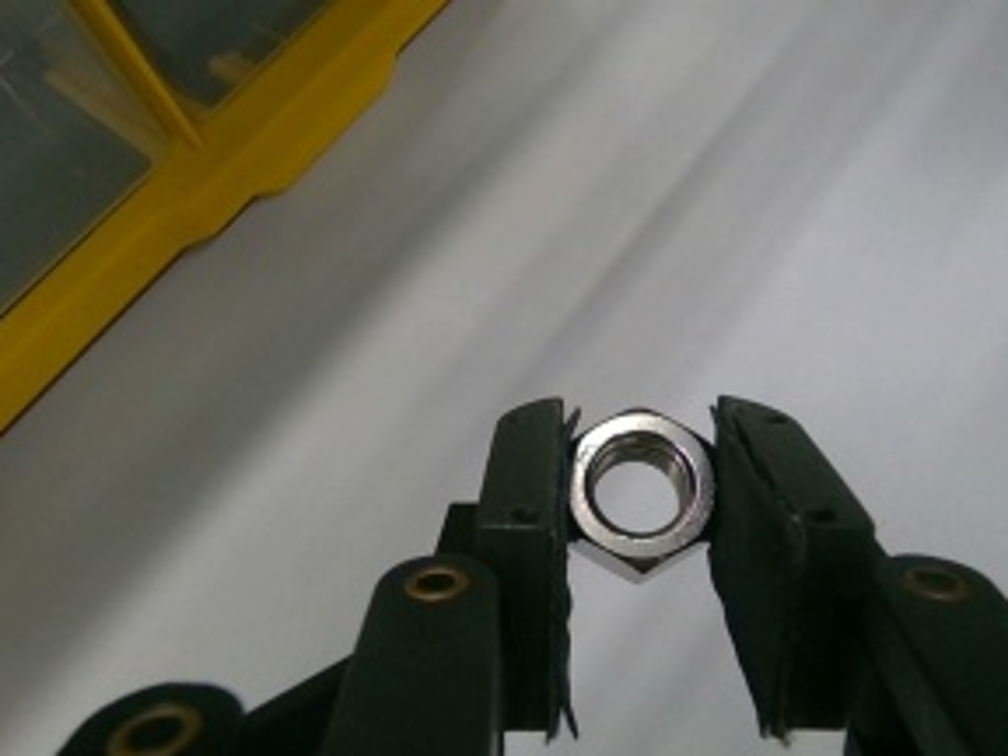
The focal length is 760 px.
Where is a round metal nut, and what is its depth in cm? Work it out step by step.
Position in the image: (638, 439)
Edges: (577, 525), (700, 451)
Span in the image = sqrt((700 - 577)^2 + (525 - 451)^2) = 144 px
Actual span ≈ 1.7 cm
Depth = focal length * actual span / span in the image = 760 * 1.7 / 144 = 9.0 cm
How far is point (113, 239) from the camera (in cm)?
19.4
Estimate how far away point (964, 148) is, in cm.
22.4
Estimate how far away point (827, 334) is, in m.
0.20
